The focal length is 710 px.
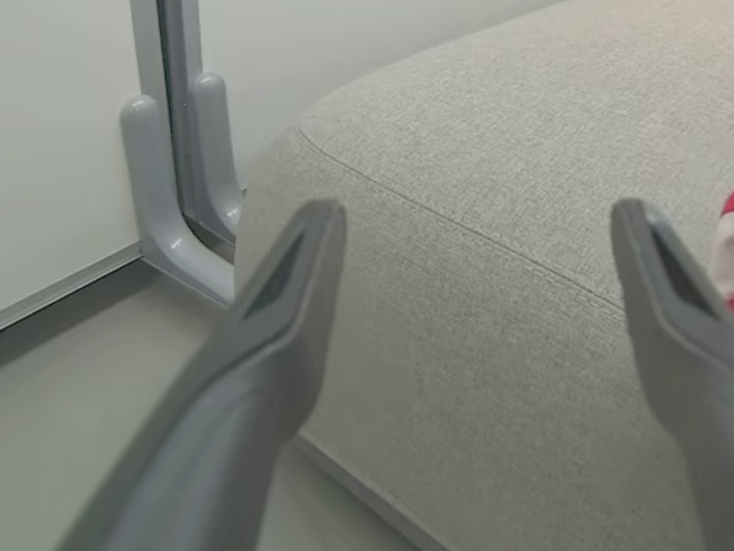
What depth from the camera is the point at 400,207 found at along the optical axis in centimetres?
41.8

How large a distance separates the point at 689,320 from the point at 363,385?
1.308 ft

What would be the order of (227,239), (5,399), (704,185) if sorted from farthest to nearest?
(227,239) > (5,399) > (704,185)

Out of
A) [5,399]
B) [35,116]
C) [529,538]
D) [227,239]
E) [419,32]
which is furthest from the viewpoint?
[419,32]

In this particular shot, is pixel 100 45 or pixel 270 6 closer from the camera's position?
pixel 100 45

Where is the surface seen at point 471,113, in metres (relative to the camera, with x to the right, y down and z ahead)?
(0.068, -0.106, 0.452)

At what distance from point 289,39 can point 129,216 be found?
260mm

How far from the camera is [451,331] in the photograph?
1.300 ft

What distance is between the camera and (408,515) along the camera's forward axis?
50.9 centimetres

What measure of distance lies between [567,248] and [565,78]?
0.179 m

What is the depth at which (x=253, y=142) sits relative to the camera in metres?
0.856

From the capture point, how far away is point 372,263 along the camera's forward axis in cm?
42.7

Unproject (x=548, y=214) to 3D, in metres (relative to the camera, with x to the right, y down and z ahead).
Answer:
(0.099, -0.033, 0.378)

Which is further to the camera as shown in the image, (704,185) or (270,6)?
(270,6)

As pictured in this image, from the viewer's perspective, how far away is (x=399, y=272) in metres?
0.414

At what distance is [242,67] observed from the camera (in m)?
0.787

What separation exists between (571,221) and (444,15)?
28.57 inches

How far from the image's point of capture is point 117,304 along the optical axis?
0.847 m

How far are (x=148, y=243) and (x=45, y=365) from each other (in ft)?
0.491

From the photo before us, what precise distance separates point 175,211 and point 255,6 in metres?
0.236

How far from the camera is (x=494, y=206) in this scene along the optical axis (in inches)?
15.44

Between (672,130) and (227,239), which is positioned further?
(227,239)

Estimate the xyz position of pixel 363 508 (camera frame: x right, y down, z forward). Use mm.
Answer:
(1, 198, 650)
